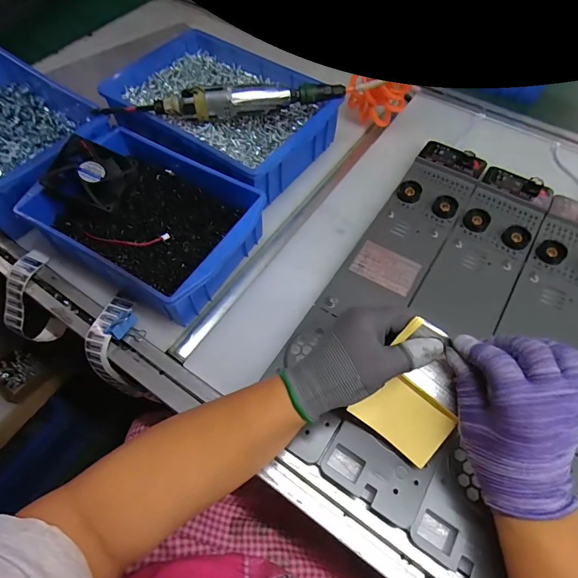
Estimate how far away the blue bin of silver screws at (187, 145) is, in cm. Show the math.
Edge pixels: (129, 64), (314, 161)
True size ≈ 30.3 cm
Size in pixels = √((314 − 129)² + (161 − 64)²) = 209 px
Focal length ≈ 380 px
Depth = focal length × true size / size in pixels = 380 × 30.3 / 209 = 55.1 cm
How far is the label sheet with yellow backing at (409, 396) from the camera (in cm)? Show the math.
Edge pixels: (445, 333), (369, 428)
True size ≈ 11.0 cm
Size in pixels = √((445 − 369)² + (428 − 333)²) = 122 px
Depth = focal length × true size / size in pixels = 380 × 11.0 / 122 = 34.3 cm
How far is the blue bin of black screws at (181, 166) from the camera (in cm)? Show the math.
Edge pixels: (33, 185), (209, 301)
True size ≈ 26.3 cm
Size in pixels = √((209 − 33)² + (301 − 185)²) = 211 px
Depth = focal length × true size / size in pixels = 380 × 26.3 / 211 = 47.4 cm
